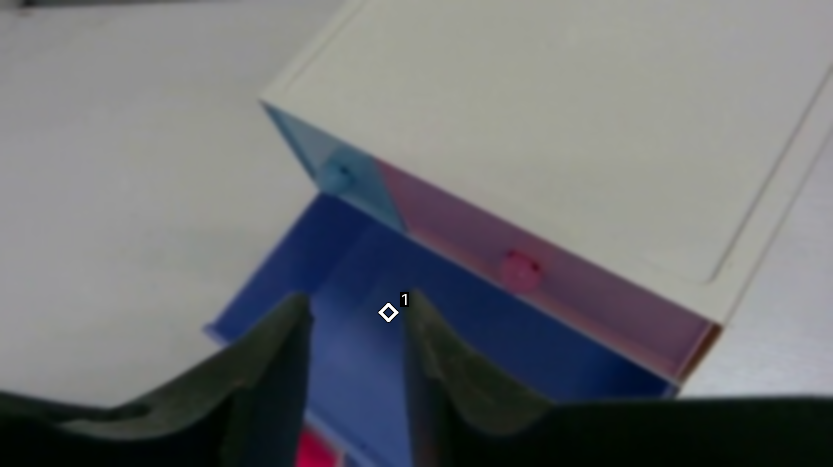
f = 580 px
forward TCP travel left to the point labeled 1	127 millimetres
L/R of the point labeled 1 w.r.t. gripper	right
